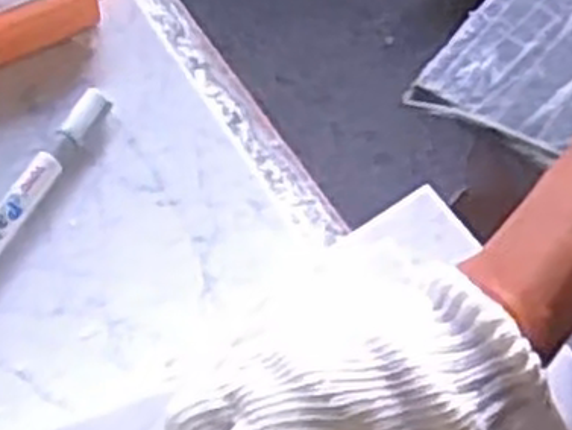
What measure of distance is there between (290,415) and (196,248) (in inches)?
7.48

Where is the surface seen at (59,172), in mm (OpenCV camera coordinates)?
(-114, -22, 517)

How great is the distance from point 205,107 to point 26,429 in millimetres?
190

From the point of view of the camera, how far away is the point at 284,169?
1.784ft

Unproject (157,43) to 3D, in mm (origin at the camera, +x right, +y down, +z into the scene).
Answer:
(-70, -93, 565)

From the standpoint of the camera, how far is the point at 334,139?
144.8 cm

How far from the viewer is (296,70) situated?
1.493m

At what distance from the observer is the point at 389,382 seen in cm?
34.2

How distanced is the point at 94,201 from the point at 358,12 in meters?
1.071

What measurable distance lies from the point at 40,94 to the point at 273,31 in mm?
1011

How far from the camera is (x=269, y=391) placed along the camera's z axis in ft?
1.102

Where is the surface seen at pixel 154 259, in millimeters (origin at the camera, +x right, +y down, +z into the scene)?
(-65, 22, 510)

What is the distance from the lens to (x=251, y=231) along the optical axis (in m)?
0.516

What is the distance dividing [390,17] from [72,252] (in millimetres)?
1083

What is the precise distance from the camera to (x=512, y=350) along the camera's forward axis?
35.5 cm

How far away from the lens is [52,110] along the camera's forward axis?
538 millimetres

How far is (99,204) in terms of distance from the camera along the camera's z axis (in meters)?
0.519

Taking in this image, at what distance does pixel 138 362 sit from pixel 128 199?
8.6 centimetres
